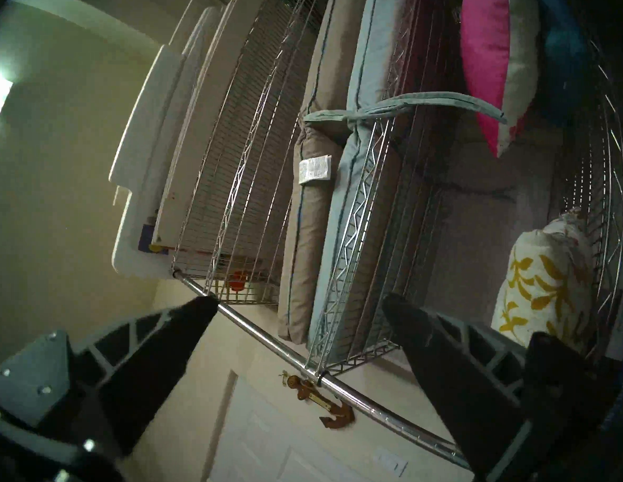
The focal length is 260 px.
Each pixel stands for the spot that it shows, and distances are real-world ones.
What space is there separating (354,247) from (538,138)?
0.81 metres

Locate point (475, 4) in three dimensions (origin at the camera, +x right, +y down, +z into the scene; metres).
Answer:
(0.300, -0.424, 0.354)

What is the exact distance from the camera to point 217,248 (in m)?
0.69

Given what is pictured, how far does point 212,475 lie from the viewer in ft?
4.36

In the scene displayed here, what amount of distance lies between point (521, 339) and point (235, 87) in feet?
3.30

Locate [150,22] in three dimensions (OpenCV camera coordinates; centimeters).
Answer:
(-97.1, -133.5, 123.5)

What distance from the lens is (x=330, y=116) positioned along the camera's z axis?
512 millimetres

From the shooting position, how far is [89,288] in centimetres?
166.7

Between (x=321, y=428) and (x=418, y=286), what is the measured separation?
0.68 metres

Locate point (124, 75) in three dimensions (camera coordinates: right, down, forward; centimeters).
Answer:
(-127.3, -113.7, 145.9)

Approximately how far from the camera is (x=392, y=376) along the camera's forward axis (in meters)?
0.84

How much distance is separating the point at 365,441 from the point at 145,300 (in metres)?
1.98

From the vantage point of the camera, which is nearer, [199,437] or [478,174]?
[478,174]

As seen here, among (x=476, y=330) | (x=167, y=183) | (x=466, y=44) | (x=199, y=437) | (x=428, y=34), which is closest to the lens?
(x=476, y=330)

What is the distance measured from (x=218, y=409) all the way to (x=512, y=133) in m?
1.74

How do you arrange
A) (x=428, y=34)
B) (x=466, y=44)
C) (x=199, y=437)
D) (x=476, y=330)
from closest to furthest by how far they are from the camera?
(x=476, y=330), (x=466, y=44), (x=428, y=34), (x=199, y=437)

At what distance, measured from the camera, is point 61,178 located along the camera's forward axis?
4.470ft

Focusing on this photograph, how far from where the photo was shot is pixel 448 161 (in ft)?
2.91

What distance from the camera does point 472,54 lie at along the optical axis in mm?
440

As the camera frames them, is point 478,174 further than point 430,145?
Yes

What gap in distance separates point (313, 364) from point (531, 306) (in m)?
0.35

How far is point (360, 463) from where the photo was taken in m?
0.84
